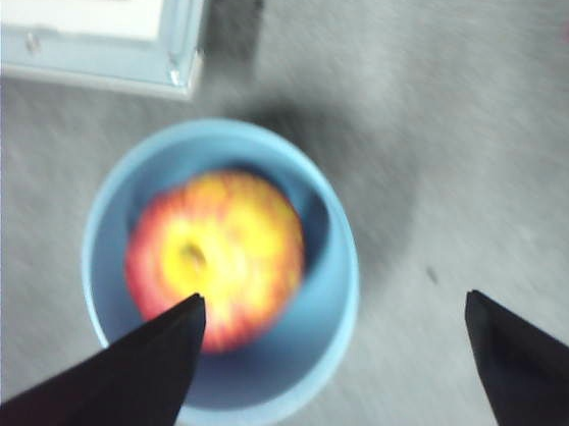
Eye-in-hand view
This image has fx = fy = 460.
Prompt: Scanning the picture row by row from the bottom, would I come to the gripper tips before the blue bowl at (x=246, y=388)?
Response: No.

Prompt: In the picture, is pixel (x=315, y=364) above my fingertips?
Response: No.

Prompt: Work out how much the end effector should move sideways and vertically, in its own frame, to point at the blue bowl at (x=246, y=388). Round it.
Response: It's 4 centimetres to the left and 7 centimetres down in the gripper's frame.

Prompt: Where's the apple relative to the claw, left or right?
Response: Should be left.

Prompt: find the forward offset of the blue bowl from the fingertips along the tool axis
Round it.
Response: Still 5 centimetres.

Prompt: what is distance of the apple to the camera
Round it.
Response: Somewhere near 18 centimetres.

